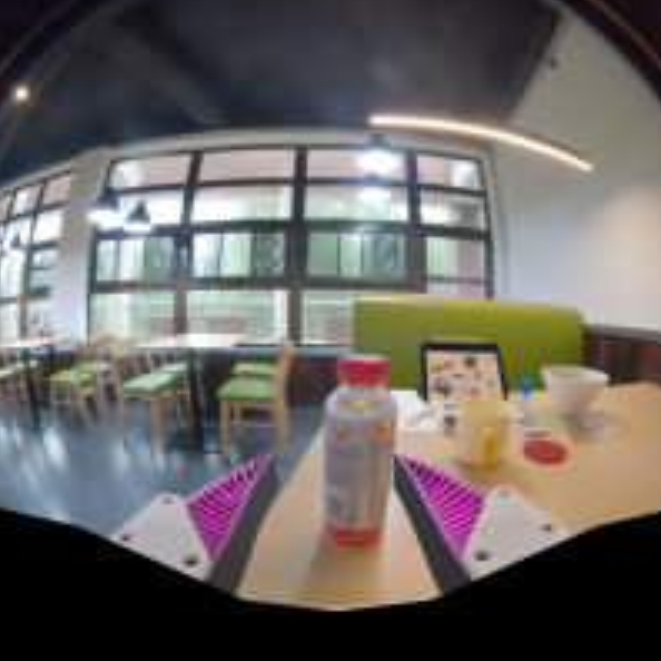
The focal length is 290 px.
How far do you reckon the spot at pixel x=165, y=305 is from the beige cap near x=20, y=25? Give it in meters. not in the image
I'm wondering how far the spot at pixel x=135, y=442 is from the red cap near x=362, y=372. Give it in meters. 2.36 meters
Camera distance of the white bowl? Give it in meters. 0.46 meters
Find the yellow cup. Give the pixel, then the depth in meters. x=482, y=432, 0.35 meters
